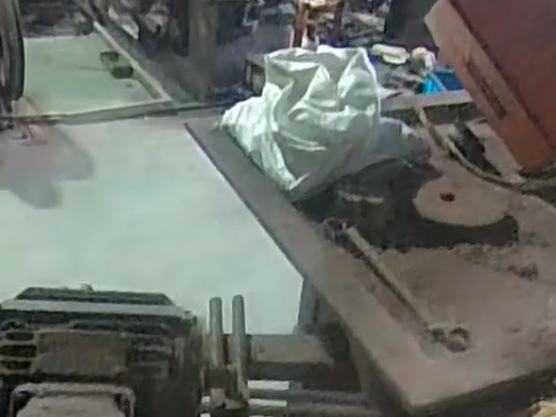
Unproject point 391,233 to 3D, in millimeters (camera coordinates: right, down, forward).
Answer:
(169, 37, 1121)

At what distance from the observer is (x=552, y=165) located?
127.8cm

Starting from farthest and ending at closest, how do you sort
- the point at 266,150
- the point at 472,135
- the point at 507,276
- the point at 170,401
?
the point at 472,135 > the point at 266,150 > the point at 507,276 > the point at 170,401

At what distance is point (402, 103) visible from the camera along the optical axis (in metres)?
1.46

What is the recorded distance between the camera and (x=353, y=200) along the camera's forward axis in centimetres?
112.6

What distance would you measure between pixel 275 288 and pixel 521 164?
1.26 metres

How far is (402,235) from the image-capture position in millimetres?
1122

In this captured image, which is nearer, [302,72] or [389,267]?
[389,267]

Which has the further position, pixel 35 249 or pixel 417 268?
pixel 35 249

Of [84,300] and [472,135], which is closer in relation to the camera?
[84,300]

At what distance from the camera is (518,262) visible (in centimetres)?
108.3

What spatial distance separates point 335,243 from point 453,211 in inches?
8.17

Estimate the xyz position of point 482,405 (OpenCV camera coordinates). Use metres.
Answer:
(0.233, 0.224, 0.860)

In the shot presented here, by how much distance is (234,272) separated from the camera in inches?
99.93

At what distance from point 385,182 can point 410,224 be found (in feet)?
0.29

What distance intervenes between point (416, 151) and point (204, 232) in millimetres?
1594

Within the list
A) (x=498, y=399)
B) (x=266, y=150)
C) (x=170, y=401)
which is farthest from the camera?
(x=266, y=150)

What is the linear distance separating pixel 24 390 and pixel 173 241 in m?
2.05

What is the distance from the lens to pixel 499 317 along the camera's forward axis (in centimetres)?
96.2

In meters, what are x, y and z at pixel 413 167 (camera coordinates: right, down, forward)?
(0.219, -0.066, 1.224)

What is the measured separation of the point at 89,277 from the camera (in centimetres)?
253.7

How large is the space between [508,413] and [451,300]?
0.20 m

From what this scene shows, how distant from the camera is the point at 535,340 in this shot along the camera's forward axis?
2.934 feet
